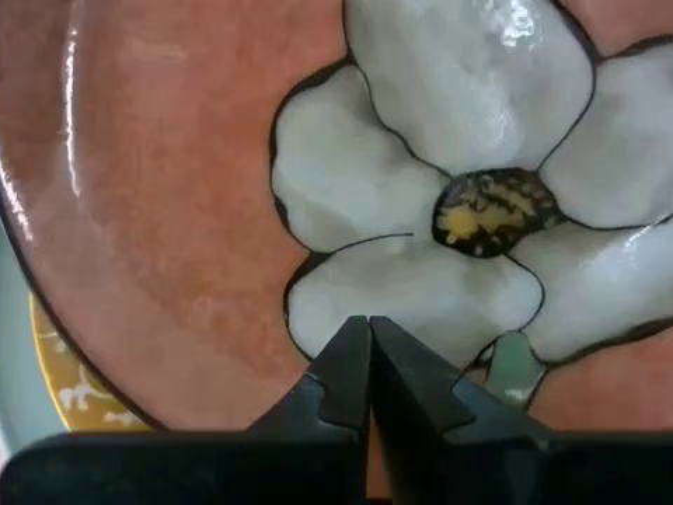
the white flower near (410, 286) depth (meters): 0.11
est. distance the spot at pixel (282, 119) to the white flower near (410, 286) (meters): 0.06
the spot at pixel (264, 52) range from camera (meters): 0.13
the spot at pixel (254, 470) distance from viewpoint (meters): 0.03
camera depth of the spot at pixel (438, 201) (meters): 0.11
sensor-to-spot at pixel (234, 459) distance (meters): 0.03
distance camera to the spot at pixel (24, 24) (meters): 0.14
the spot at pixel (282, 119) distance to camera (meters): 0.13
